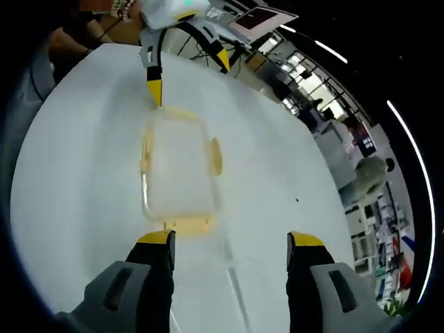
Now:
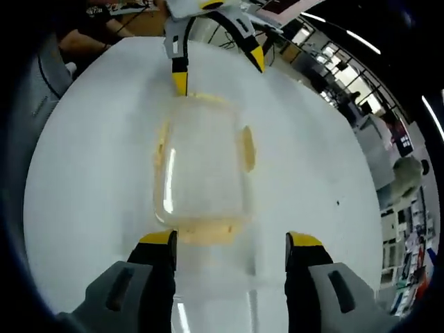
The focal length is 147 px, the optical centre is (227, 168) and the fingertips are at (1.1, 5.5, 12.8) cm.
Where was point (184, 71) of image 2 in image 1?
[158, 79]
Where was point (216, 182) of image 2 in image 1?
[191, 184]
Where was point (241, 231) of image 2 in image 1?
[215, 224]
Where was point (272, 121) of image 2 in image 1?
[236, 132]
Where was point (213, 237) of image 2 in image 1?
[193, 228]
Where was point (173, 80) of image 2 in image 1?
[148, 89]
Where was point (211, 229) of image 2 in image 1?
[191, 222]
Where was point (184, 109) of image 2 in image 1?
[159, 121]
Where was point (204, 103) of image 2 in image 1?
[177, 115]
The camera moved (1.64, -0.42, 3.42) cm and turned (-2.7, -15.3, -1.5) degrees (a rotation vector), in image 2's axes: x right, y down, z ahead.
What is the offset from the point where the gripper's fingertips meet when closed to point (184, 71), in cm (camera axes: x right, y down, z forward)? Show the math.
Match in image 1: (158, 79)
Lens distortion: too large to triangulate
Depth by eye ~ 16.4 cm
Right of the camera ~ -6.0 cm
Down from the camera ~ -13.4 cm
Offset = (right, down, depth) - fingertips = (-6.0, -13.4, 16.4) - (1.1, 5.5, 12.8) = (-7.1, -18.9, 3.6) cm
Between the fingers? no
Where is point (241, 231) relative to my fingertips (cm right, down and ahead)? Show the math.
Match in image 1: (215, 224)
Lens distortion: small
Without the rotation = (215, 224) rotated by (2.7, 15.3, 1.5) degrees = (253, 217)
Parallax in y = 217 - 231 = -14 px
Pixels from centre = 217 - 168 = 49 px
Depth = (focal length * move down - pixels from centre * move ahead) / parallax = (147 * (-0.42) - 49 * 3.42) / (-14) = (-61.74 - 167.58) / (-14) = -229.32 / (-14) = 16.4 cm
Right of the camera ~ 1.7 cm
Down from the camera ~ 7.5 cm
Offset = (right, down, depth) - fingertips = (1.7, 7.5, 16.4) - (1.1, 5.5, 12.8) = (0.6, 2.0, 3.6) cm
Between the fingers? no
